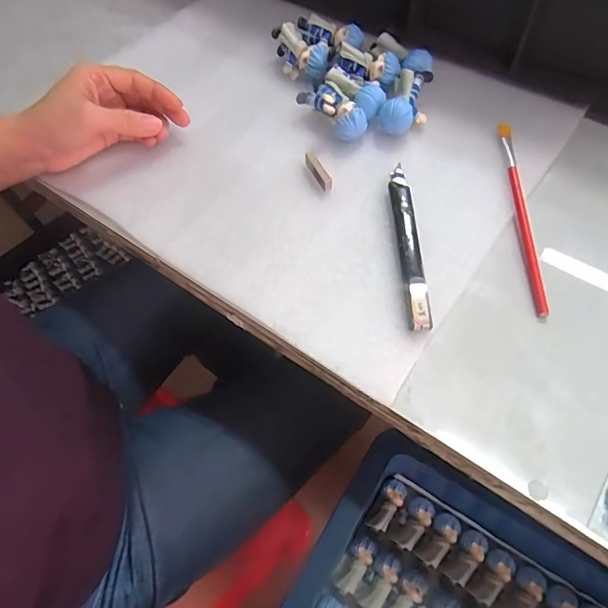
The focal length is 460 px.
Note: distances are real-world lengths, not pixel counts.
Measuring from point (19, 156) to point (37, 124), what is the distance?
0.098 ft

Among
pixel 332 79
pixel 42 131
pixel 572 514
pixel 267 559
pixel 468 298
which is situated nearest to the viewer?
pixel 572 514

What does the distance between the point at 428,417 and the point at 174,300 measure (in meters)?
0.487

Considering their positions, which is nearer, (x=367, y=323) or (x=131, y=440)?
(x=367, y=323)

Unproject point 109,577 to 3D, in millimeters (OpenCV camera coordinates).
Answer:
(-167, 235, 394)

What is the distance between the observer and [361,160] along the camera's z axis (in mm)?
372

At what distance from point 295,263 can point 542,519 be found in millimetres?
217

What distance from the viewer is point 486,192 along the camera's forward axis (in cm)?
34.3

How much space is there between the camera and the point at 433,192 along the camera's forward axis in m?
0.345

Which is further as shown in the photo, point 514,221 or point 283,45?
point 283,45

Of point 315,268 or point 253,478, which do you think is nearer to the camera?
point 315,268

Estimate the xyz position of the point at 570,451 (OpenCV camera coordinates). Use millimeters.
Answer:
(150, 83, 259)

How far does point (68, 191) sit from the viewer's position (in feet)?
1.241

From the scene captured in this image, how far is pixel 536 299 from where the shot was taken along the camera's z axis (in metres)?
0.299

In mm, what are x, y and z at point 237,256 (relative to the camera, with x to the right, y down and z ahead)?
(-48, -34, 333)

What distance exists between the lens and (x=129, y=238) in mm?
354

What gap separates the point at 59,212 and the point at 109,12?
910mm

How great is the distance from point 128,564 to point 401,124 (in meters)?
0.437

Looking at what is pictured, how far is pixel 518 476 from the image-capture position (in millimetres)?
256

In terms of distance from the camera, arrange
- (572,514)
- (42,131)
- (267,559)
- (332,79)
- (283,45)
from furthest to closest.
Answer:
(267,559)
(283,45)
(332,79)
(42,131)
(572,514)

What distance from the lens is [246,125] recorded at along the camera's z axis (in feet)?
1.344

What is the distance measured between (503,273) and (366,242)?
9.5 cm

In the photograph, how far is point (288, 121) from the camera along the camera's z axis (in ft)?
1.303
